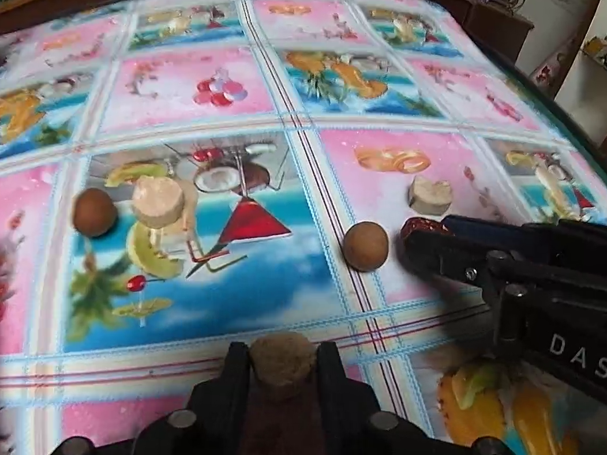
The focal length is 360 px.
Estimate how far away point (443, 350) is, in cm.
14.0
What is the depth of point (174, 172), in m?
0.185
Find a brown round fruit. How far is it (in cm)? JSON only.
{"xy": [365, 245], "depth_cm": 14.8}
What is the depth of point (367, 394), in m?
0.090
